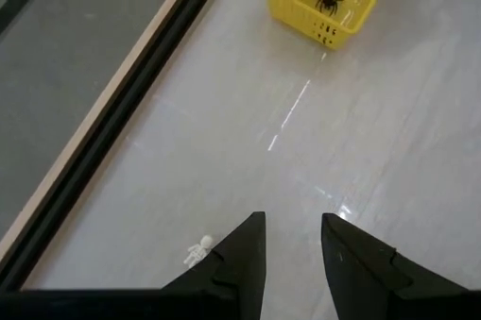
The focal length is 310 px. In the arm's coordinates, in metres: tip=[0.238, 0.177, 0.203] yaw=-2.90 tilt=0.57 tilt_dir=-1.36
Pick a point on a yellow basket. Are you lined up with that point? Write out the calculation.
Yellow basket: pixel (326, 19)
Spot straight below the gripper: (275, 236)
Error right in the picture ≈ 0.050 m
Error up in the picture ≈ 0.208 m
Picture right, in the arm's axes = (cos(yaw), sin(yaw)) = (cos(-2.90), sin(-2.90)) = (-0.971, -0.239)
Picture up, in the arm's axes = (-sin(yaw), cos(yaw)) = (0.239, -0.971)
Move = error right × picture right + error up × picture up = 0.050 × (-0.971, -0.239) + 0.208 × (0.239, -0.971) = (0.001, -0.214) m
Target = tip + move = (0.238, 0.177) + (0.001, -0.214) = (0.239, -0.037) m
Distance to move = √(0.001² + (-0.214)²) = 0.214 m
Lined up (within 0.02 m)? 0.214 ≥ 0.02, so no
